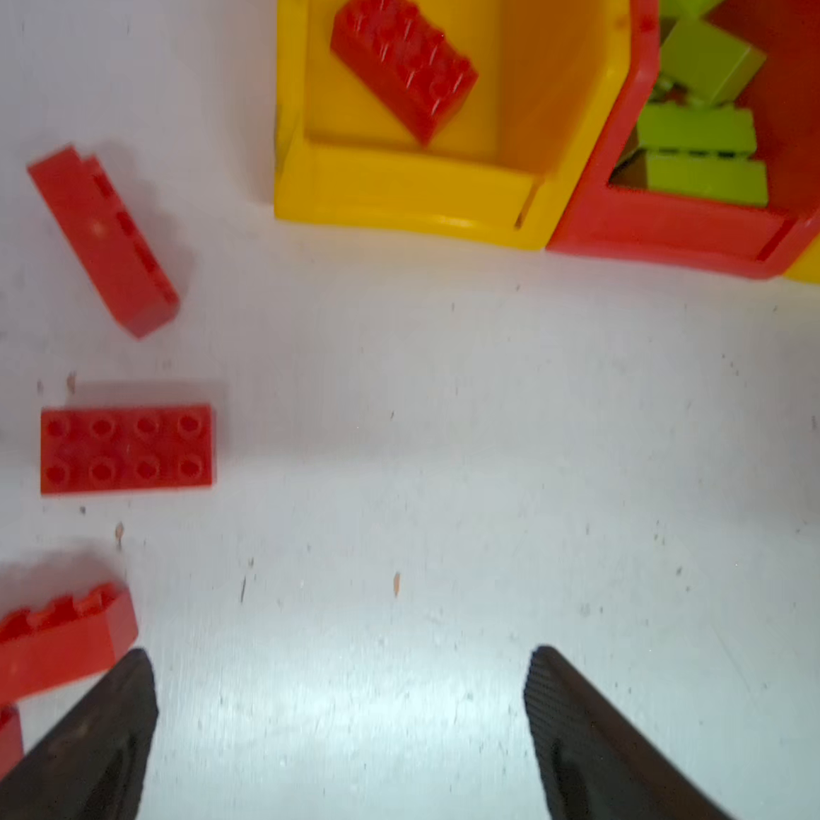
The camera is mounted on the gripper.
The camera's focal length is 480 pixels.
<question>To push the red lego seen at (400, 54) away from the studs-up red brick seen at (32, 652), should I put my hand on the right or left side of the red lego seen at (400, 54), as seen from the camera?</question>
<answer>Left</answer>
<question>Rotating the picture 90 degrees counterclockwise, which would sit farther left, the studs-up red brick seen at (32, 652) or the red lego seen at (400, 54)?</question>
<answer>The red lego</answer>
